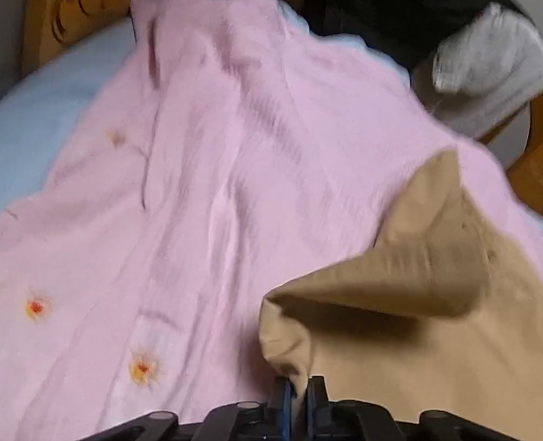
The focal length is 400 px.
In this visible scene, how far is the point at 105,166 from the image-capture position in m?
0.23

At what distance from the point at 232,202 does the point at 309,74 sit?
19.8cm

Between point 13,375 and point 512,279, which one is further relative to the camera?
point 512,279

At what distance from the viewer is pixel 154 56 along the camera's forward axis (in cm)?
30.4

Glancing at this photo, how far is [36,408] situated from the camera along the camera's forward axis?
0.13 metres

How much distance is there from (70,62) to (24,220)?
0.15 m

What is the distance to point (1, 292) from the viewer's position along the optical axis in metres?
0.16

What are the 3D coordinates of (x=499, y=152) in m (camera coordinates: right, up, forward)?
(0.718, 0.247, 1.133)

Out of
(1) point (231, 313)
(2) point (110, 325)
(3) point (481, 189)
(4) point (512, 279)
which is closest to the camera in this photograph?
(2) point (110, 325)

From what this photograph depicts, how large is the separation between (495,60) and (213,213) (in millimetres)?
856

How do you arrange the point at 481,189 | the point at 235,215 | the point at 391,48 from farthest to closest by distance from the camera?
the point at 391,48 → the point at 481,189 → the point at 235,215

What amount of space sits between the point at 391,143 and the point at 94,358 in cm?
32.1

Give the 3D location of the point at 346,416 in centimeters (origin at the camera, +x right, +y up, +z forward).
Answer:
(2.0, -5.3, 9.8)

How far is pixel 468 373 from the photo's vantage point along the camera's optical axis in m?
0.20

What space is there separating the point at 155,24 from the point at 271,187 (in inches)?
7.74

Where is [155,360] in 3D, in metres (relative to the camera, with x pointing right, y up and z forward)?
(-0.054, -0.062, 0.171)

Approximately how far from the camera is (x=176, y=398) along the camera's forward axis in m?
0.16

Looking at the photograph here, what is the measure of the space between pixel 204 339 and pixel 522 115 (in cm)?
110.0

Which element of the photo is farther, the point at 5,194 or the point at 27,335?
the point at 5,194

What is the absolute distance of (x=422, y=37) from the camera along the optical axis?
70.1 cm

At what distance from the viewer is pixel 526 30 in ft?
2.36

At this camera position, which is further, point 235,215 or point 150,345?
point 235,215

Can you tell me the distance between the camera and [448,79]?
0.82 m
